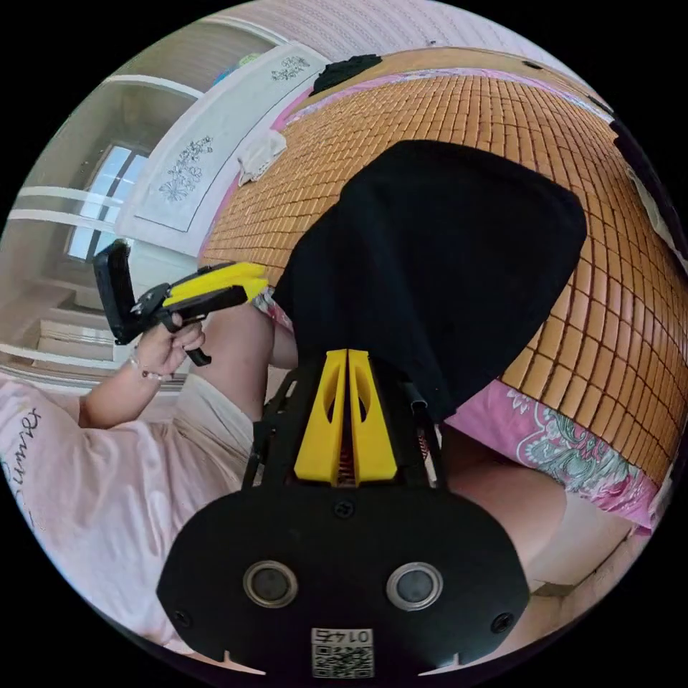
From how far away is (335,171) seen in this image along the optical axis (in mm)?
317

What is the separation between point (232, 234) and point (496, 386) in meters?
0.799

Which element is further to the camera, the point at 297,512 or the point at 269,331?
the point at 269,331

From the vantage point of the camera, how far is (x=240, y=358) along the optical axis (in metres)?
0.393

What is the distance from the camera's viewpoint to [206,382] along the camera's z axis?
13.20 inches

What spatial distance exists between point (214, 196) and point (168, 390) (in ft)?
4.318

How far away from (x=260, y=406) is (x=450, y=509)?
41.5 cm

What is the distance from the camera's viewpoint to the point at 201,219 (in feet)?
2.654

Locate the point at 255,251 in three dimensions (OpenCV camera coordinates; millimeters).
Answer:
(-219, -246, 431)

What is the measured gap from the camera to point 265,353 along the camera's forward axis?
465 mm

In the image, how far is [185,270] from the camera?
0.981 meters

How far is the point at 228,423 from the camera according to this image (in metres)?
0.310

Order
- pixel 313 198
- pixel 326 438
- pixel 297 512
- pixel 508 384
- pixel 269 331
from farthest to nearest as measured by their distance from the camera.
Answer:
pixel 269 331
pixel 313 198
pixel 508 384
pixel 326 438
pixel 297 512

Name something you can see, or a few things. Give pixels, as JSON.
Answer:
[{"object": "black pants", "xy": [443, 244]}]

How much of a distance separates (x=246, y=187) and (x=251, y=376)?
31.63 inches

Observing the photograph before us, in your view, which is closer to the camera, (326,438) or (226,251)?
(326,438)

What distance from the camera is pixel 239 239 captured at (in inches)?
20.11

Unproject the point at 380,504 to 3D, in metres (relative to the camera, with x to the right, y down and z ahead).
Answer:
(0.010, 0.041, 0.044)
